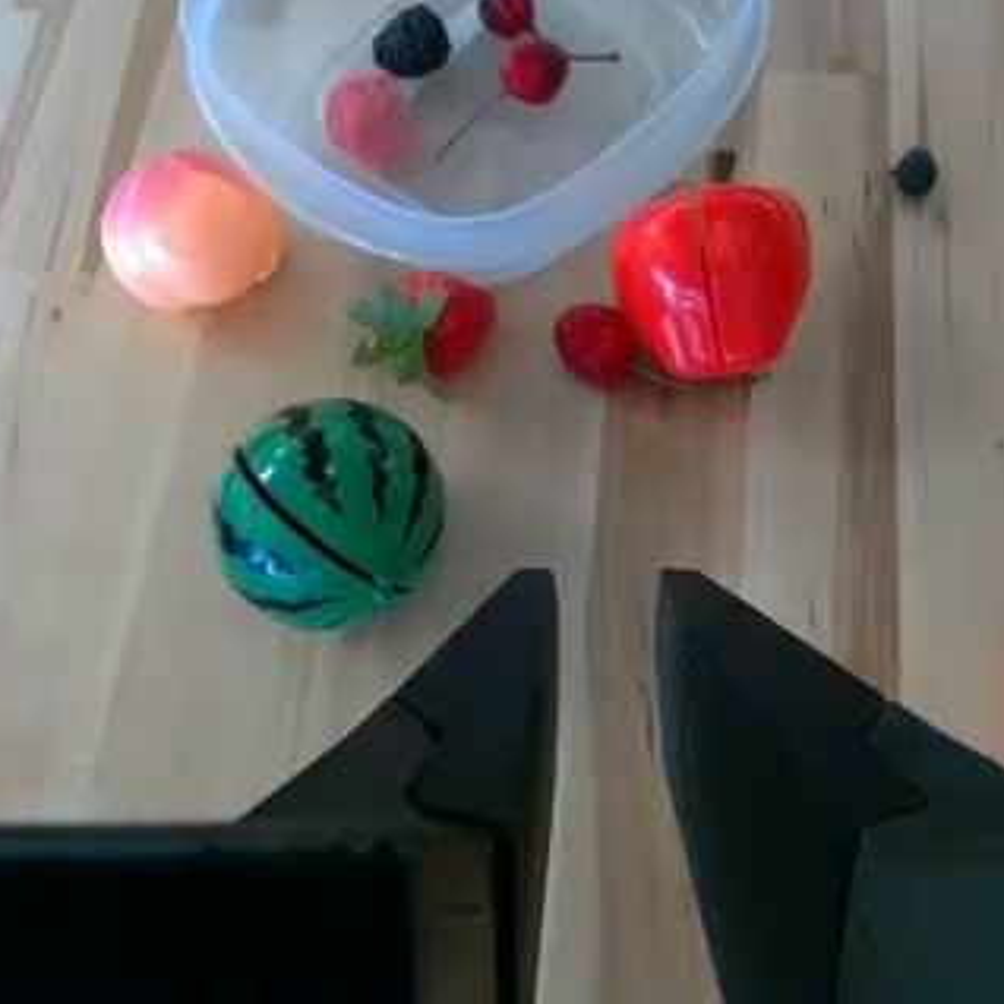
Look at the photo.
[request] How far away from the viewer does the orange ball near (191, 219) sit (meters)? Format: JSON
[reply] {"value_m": 0.309}
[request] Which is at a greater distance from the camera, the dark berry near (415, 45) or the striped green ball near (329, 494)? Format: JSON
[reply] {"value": "dark berry"}
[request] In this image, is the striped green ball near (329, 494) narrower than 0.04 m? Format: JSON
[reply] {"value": false}
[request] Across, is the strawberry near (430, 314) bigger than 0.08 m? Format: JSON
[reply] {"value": false}
